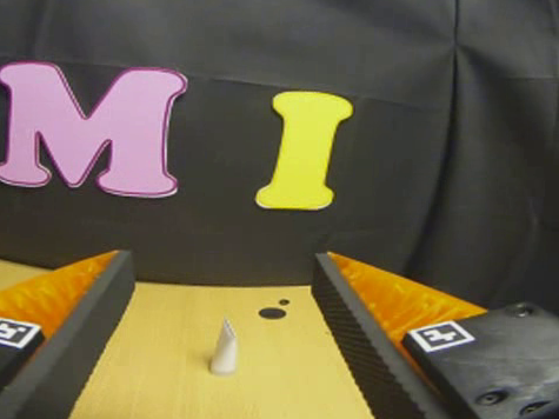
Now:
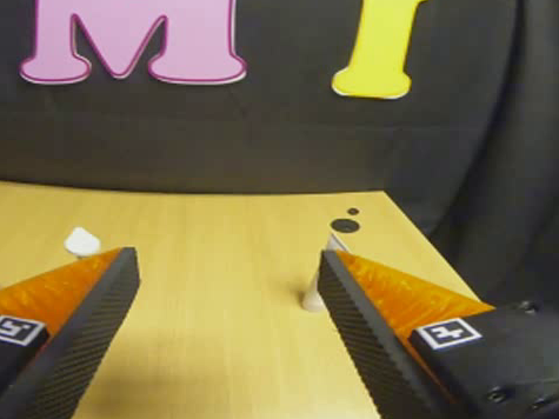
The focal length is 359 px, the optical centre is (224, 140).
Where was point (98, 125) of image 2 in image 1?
[55, 223]
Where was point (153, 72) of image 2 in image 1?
[100, 184]
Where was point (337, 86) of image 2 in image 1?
[260, 200]
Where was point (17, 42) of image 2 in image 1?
out of view
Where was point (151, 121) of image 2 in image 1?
[98, 222]
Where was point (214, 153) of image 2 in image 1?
[151, 255]
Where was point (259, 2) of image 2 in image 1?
[189, 129]
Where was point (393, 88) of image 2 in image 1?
[315, 201]
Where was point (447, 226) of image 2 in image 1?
hidden
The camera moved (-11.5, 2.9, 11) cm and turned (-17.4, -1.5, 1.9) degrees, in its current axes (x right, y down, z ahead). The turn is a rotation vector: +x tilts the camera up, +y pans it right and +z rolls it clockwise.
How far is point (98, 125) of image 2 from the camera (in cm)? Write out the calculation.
In image 1: (55, 223)
Lens distortion: too large to triangulate
Depth by eye ~ 62.8 cm
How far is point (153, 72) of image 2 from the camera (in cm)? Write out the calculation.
In image 1: (100, 184)
Lens distortion: too large to triangulate
Depth by eye ~ 58.7 cm
